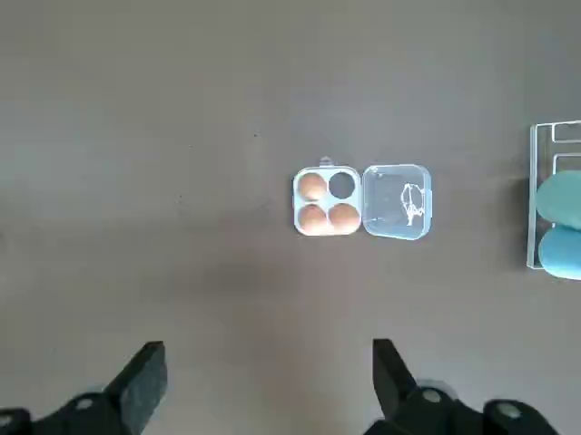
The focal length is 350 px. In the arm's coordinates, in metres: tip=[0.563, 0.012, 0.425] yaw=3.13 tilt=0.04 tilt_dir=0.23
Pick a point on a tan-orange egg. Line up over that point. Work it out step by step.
Tan-orange egg: at (313, 222)
Spot straight below the gripper: (295, 223)
Error right in the picture ≈ 0.027 m
Error up in the picture ≈ 0.004 m
Picture right, in the arm's axes = (cos(yaw), sin(yaw)) = (cos(3.13), sin(3.13)) = (-1.000, 0.012)
Picture up, in the arm's axes = (-sin(yaw), cos(yaw)) = (-0.012, -1.000)
Move = error right · picture right + error up · picture up = 0.027 · (-1.000, 0.012) + 0.004 · (-0.012, -1.000) = (-0.027, -0.004) m
Target = tip + move = (0.563, 0.012) + (-0.027, -0.004) = (0.536, 0.008) m
Length of the move = √((-0.027)² + (-0.004)²) = 0.027 m
Already lined up (within 0.02 m)? 0.027 ≥ 0.02, so no
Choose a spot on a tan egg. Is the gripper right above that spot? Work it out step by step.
Tan egg: at (311, 183)
Spot straight below the gripper: (295, 223)
Error right in the picture ≈ 0.024 m
Error up in the picture ≈ 0.060 m
Picture right, in the arm's axes = (cos(yaw), sin(yaw)) = (cos(3.13), sin(3.13)) = (-1.000, 0.012)
Picture up, in the arm's axes = (-sin(yaw), cos(yaw)) = (-0.012, -1.000)
Move = error right · picture right + error up · picture up = 0.024 · (-1.000, 0.012) + 0.060 · (-0.012, -1.000) = (-0.025, -0.060) m
Target = tip + move = (0.563, 0.012) + (-0.025, -0.060) = (0.538, -0.048) m
Length of the move = √((-0.025)² + (-0.060)²) = 0.065 m
Lined up (within 0.02 m)? 0.065 ≥ 0.02, so no
